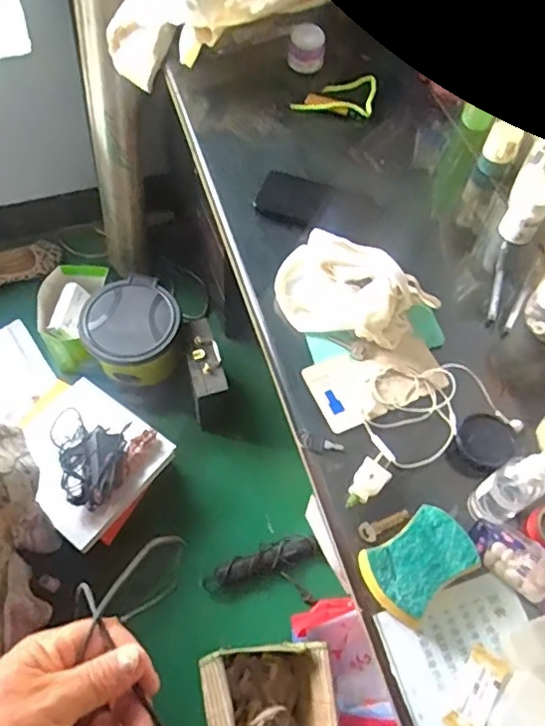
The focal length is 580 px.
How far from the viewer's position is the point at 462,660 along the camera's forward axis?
0.530 metres

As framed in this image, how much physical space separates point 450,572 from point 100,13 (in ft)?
3.786

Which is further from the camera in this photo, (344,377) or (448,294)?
(448,294)

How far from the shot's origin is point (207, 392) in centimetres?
132.8

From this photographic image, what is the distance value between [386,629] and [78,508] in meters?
0.828

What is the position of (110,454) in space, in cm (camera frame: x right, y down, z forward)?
(-32.8, 18.7, 116.9)

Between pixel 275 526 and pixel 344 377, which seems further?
pixel 275 526

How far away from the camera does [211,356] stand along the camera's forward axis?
1368 millimetres

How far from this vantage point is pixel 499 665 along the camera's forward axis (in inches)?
20.76

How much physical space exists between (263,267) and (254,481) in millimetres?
726

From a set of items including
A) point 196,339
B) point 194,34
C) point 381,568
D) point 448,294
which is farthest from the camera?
point 196,339

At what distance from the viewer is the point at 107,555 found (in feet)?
4.588

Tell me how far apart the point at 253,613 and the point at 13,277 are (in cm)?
113.0

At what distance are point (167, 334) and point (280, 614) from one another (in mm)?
683

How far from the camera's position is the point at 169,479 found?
145.5 centimetres

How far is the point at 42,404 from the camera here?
1.377 meters

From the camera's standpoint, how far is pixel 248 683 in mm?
1192

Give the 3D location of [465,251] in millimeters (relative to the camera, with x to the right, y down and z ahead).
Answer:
(352, -204, 1049)

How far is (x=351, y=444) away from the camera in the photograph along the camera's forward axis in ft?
2.075

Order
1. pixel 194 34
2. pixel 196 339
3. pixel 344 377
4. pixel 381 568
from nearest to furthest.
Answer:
pixel 381 568, pixel 344 377, pixel 194 34, pixel 196 339

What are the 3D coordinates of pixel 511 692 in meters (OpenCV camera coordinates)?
(0.214, 0.294, 0.514)

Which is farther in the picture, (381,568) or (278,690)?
(278,690)

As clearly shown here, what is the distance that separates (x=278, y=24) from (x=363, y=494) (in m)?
0.739
